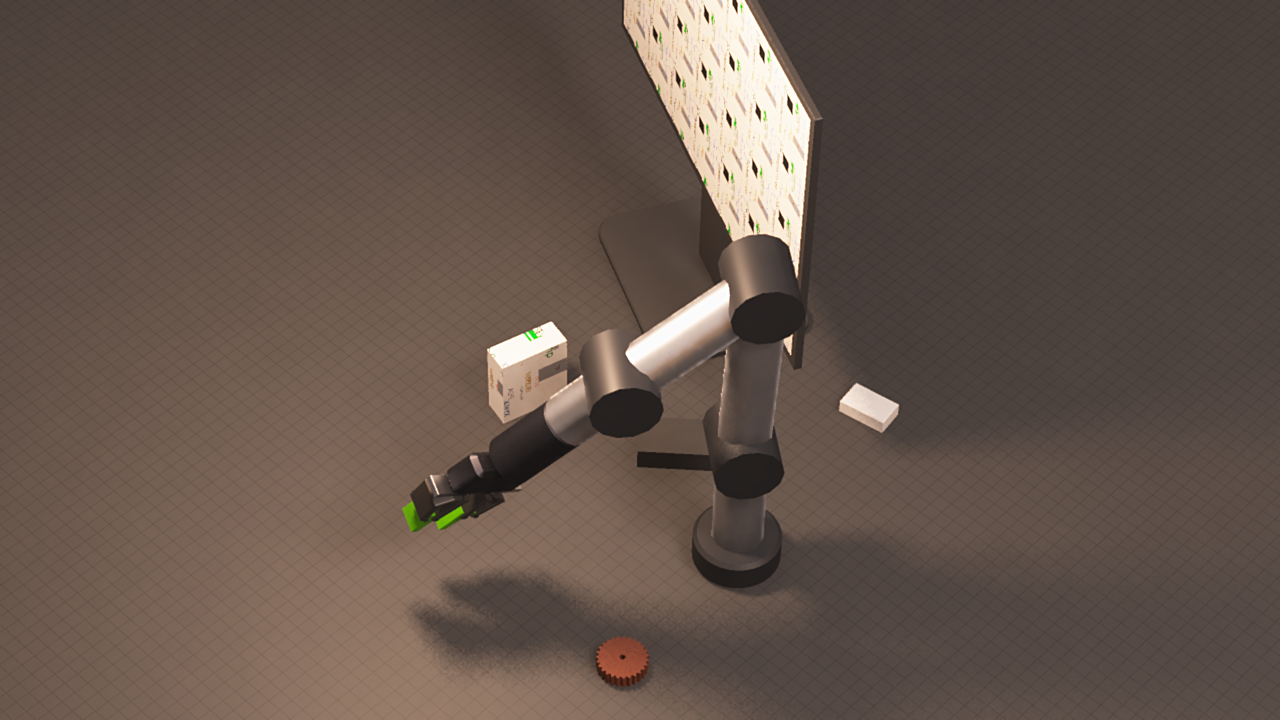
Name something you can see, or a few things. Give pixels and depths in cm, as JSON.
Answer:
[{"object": "block", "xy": [869, 407], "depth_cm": 283.9}, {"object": "monitor", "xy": [729, 148], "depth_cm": 275.3}]

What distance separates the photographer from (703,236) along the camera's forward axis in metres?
2.96

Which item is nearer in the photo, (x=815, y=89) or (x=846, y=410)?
(x=846, y=410)

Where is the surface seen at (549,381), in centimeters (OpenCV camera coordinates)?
(-9.0, 2.1, 283.3)

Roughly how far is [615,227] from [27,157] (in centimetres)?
64.4

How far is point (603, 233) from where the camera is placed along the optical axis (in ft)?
9.87

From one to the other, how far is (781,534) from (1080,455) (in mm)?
330

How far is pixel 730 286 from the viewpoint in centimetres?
244.3

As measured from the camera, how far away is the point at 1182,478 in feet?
9.20

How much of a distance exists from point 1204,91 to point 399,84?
89.7cm

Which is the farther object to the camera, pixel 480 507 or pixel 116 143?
pixel 116 143

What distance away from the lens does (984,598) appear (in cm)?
270.1

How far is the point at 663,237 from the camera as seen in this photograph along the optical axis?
300.6cm

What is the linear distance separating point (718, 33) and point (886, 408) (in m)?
0.42

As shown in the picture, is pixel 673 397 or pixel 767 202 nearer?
pixel 767 202

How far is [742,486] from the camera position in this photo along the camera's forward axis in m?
2.60

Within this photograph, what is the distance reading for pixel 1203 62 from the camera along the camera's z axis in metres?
3.22

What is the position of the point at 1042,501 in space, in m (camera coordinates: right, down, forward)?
(0.392, 0.138, 2.782)
